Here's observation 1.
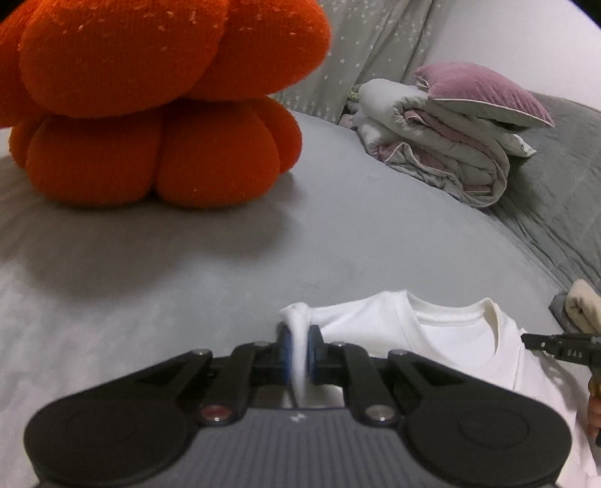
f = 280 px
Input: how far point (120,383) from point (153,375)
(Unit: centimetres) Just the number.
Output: 1.2
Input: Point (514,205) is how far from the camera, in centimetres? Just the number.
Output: 72.8
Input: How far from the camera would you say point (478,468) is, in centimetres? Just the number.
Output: 3.4
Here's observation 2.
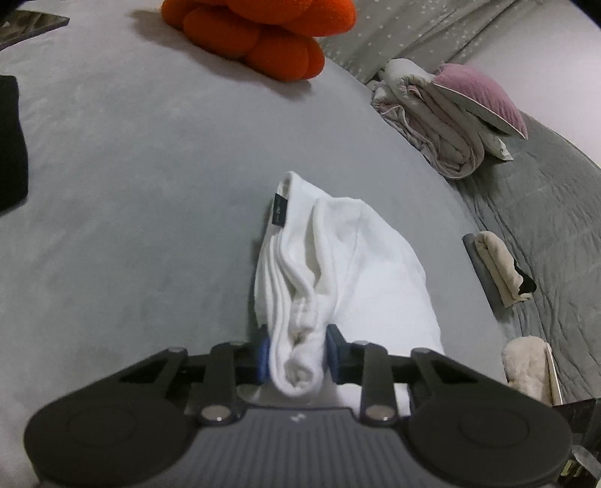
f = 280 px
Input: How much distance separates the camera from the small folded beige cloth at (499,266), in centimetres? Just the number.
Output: 48.1
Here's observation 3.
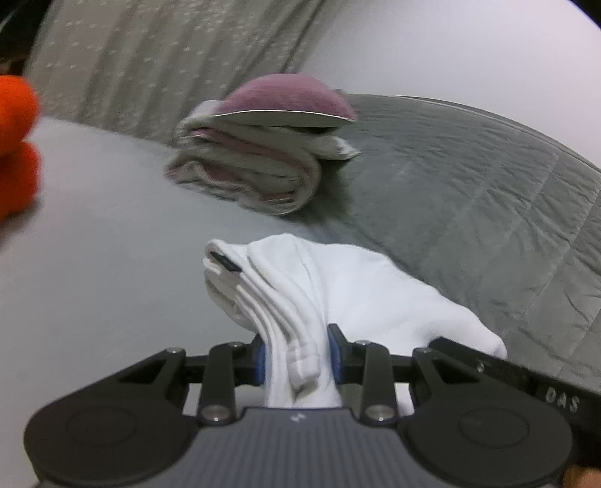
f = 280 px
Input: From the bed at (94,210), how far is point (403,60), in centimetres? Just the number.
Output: 145.7
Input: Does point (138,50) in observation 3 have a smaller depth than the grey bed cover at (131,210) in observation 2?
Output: No
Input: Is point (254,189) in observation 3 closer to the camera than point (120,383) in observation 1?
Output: No
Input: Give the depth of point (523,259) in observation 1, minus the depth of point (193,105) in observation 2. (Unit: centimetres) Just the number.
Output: 27.9
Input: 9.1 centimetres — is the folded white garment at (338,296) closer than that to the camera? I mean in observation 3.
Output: No
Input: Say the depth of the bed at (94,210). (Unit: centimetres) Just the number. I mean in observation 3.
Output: 43.5
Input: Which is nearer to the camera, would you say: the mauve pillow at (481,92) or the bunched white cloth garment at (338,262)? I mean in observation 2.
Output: bunched white cloth garment
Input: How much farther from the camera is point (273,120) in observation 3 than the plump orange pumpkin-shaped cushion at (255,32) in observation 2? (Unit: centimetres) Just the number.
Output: 38.1
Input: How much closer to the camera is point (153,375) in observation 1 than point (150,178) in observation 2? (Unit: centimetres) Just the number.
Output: 8.6
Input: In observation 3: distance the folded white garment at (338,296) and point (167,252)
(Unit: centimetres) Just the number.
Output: 37.2
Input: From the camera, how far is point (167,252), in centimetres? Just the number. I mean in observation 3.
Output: 44.9
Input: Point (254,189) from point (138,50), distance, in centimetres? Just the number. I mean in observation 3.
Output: 176.4
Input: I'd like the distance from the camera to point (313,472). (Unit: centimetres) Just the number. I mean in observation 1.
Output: 4.1
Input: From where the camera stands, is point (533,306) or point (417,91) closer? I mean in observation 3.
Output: point (533,306)
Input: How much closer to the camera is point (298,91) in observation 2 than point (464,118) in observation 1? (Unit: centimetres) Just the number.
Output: 18.4
